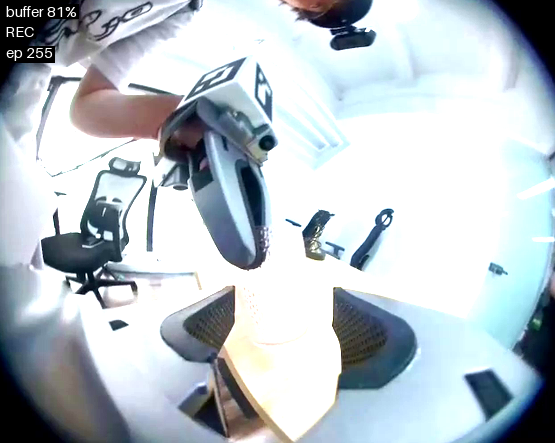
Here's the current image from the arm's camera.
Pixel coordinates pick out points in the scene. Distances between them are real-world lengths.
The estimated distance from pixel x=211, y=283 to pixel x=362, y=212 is 1.6m.
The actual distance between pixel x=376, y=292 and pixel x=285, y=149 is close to 1.7m.
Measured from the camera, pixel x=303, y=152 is 1.8m away.
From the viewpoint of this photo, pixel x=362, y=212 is 1.4m away.
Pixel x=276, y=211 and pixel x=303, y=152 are 0.9m apart.
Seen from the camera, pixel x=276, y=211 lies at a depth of 1.8m.
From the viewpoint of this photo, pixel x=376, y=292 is 0.4m away.
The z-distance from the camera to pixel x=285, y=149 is 1.6m.
